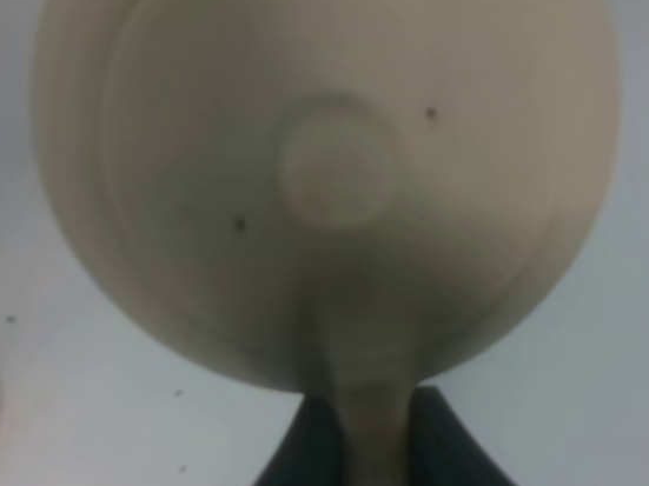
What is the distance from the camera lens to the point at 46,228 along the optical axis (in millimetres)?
210

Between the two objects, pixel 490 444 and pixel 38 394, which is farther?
pixel 490 444

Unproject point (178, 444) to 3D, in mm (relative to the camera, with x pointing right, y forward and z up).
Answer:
(-67, 334, -93)

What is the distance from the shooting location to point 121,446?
1.000 feet

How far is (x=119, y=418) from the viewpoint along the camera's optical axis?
0.957ft

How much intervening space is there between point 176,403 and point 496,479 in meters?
0.243

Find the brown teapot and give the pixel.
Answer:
(326, 179)

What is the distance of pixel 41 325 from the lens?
0.232m

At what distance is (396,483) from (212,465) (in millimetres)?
276

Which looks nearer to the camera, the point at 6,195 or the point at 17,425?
the point at 6,195

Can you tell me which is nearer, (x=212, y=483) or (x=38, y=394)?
(x=38, y=394)

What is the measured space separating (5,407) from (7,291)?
51mm

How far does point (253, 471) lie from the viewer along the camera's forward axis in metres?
0.404

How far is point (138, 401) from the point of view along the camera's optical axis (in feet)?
0.964

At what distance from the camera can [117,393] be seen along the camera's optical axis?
28.1 centimetres

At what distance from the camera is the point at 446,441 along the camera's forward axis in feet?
0.315

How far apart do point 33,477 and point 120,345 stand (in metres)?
0.063

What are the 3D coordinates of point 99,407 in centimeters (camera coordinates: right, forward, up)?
(-8.6, 27.8, -6.3)
